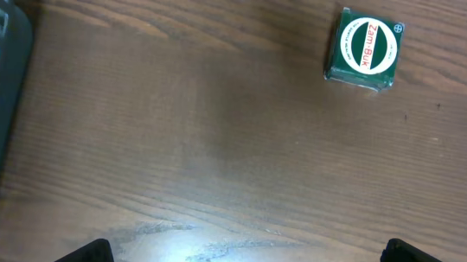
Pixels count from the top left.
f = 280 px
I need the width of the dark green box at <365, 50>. ~6.4 centimetres.
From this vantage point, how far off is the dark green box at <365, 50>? ~26.6 centimetres.
